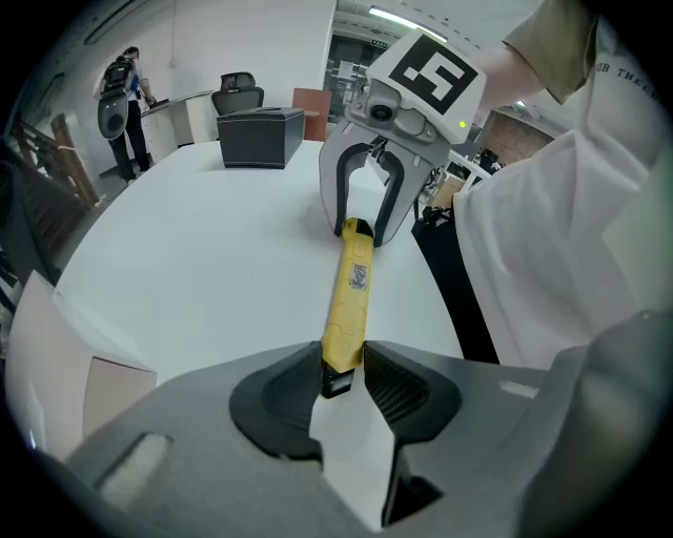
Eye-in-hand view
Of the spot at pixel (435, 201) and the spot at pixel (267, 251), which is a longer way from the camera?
The spot at pixel (435, 201) sits farther back.
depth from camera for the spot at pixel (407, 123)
I'd estimate 10.6 centimeters.
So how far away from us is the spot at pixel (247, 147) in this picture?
Approximately 21.5 centimeters.
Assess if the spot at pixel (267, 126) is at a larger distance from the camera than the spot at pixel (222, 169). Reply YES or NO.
NO.
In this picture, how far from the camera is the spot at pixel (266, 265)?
I'd say 13.9 centimeters.
